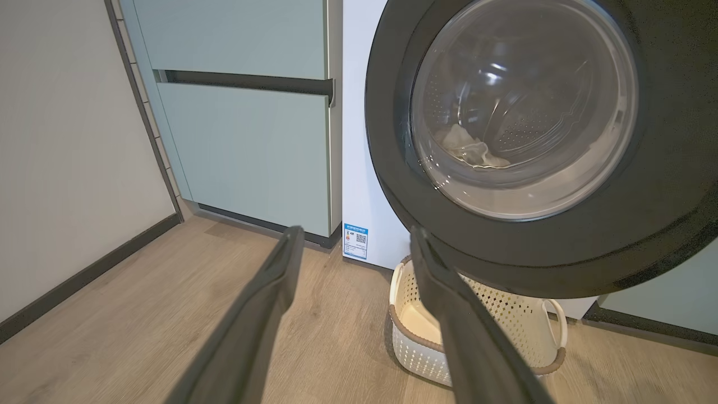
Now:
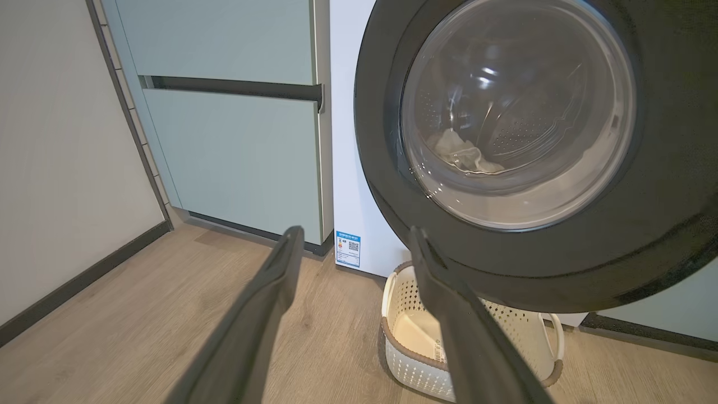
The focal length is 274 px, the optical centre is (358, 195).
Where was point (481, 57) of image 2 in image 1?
[489, 54]
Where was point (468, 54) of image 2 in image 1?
[477, 50]
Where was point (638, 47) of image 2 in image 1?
[642, 45]
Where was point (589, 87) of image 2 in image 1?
[595, 83]
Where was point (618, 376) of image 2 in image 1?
[619, 368]
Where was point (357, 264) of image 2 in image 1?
[363, 256]
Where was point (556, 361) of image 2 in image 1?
[559, 349]
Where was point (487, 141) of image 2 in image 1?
[494, 137]
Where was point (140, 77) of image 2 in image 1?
[154, 71]
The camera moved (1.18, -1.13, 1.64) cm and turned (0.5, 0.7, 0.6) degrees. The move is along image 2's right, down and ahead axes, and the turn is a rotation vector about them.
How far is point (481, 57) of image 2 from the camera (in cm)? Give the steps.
Match in image 1: (489, 54)
Lens distortion: small
With the camera's turn undone = (489, 54) rotated by (-0.5, -0.7, -0.6) degrees = (483, 56)
Parallax in x = 483 - 481 = 2 px, too small to triangulate
Depth ≈ 43.1 cm
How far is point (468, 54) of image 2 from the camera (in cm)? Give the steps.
Match in image 1: (477, 50)
Lens distortion: small
With the camera's turn undone = (477, 50) rotated by (-0.5, -0.7, -0.6) degrees = (471, 53)
Parallax in x = 471 - 468 = 3 px, too small to triangulate
Depth ≈ 43.4 cm
